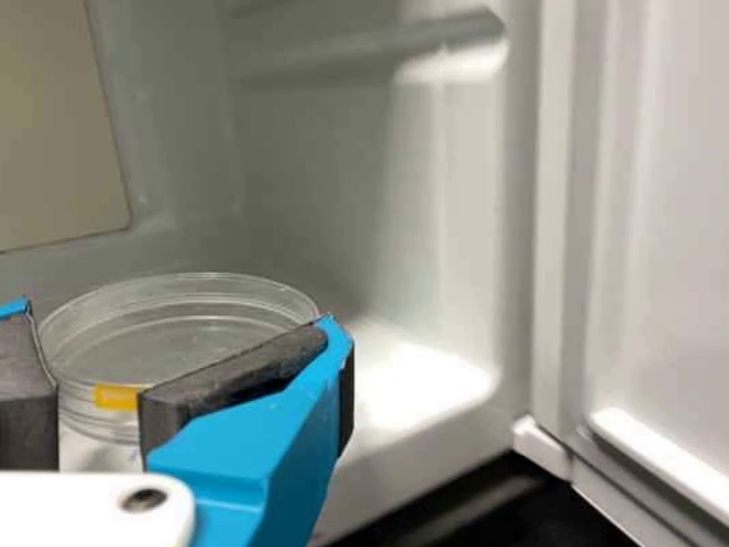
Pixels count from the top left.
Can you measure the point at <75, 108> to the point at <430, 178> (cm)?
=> The distance of the point at <75, 108> from the point at <430, 178> is about 26.6 centimetres.
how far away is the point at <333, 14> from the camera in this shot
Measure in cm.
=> Along the camera's viewing axis, the point at <333, 14> is 30.4 centimetres out.
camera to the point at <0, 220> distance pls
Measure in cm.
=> The point at <0, 220> appears at a camera distance of 39.1 centimetres.
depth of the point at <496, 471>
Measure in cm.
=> The point at <496, 471> lies at roughly 27.6 centimetres from the camera.
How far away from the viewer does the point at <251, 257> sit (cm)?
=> The distance from the camera to the point at <251, 257> is 46.6 centimetres.
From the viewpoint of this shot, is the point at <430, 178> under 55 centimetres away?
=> yes
